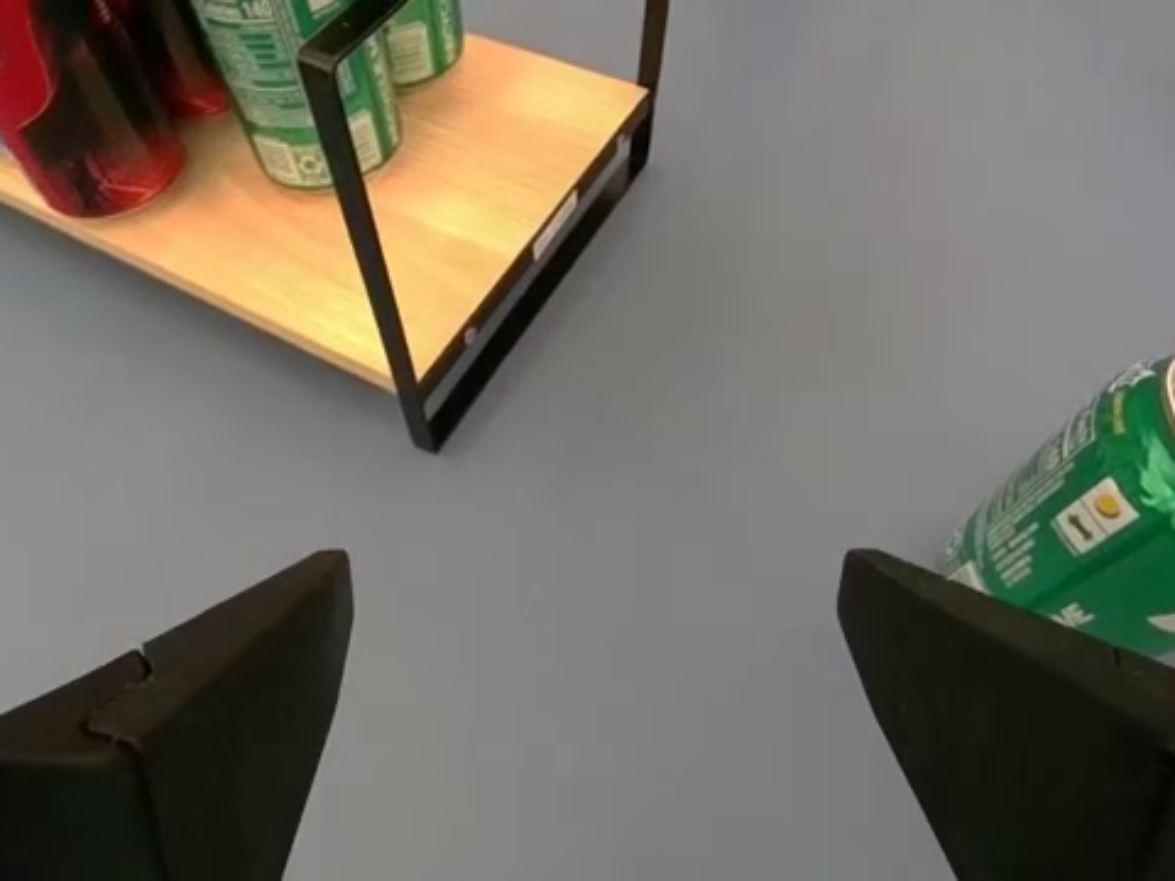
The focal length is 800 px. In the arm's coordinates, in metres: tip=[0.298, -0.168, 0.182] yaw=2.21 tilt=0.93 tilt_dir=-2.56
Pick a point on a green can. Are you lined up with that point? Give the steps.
Green can: pixel (1134, 537)
Going straight down, the gripper lands at: (519, 801)
Offset right in the image ≈ 0.145 m
Offset up in the image ≈ 0.042 m
Image right, in the arm's axes = (cos(yaw), sin(yaw)) = (cos(2.21), sin(2.21)) = (-0.597, 0.803)
Image up, in the arm's axes = (-sin(yaw), cos(yaw)) = (-0.803, -0.597)
Move = offset right * image right + offset up * image up = 0.145 * (-0.597, 0.803) + 0.042 * (-0.803, -0.597) = (-0.120, 0.091) m
Goal = tip + move = (0.298, -0.168) + (-0.120, 0.091) = (0.178, -0.077) m
Length of the move = sqrt((-0.120)^2 + 0.091^2) = 0.151 m
Lined up (within 0.02 m)? 0.151 >= 0.02, so no
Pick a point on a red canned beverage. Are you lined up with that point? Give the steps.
Red canned beverage: pixel (170, 45)
Going straight down, the gripper lands at: (519, 801)
Offset right in the image ≈ -0.153 m
Offset up in the image ≈ 0.280 m
Image right, in the arm's axes = (cos(yaw), sin(yaw)) = (cos(2.21), sin(2.21)) = (-0.597, 0.803)
Image up, in the arm's axes = (-sin(yaw), cos(yaw)) = (-0.803, -0.597)
Move = offset right * image right + offset up * image up = -0.153 * (-0.597, 0.803) + 0.280 * (-0.803, -0.597) = (-0.133, -0.290) m
Goal = tip + move = (0.298, -0.168) + (-0.133, -0.290) = (0.165, -0.458) m
Length of the move = sqrt((-0.133)^2 + (-0.290)^2) = 0.319 m
Lined up (within 0.02 m)? 0.319 >= 0.02, so no
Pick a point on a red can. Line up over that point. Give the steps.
Red can: pixel (40, 52)
Going straight down, the gripper lands at: (519, 801)
Offset right in the image ≈ -0.176 m
Offset up in the image ≈ 0.223 m
Image right, in the arm's axes = (cos(yaw), sin(yaw)) = (cos(2.21), sin(2.21)) = (-0.597, 0.803)
Image up, in the arm's axes = (-sin(yaw), cos(yaw)) = (-0.803, -0.597)
Move = offset right * image right + offset up * image up = -0.176 * (-0.597, 0.803) + 0.223 * (-0.803, -0.597) = (-0.074, -0.274) m
Goal = tip + move = (0.298, -0.168) + (-0.074, -0.274) = (0.224, -0.442) m
Length of the move = sqrt((-0.074)^2 + (-0.274)^2) = 0.284 m
Lined up before the move (within 0.02 m)? 0.284 >= 0.02, so no
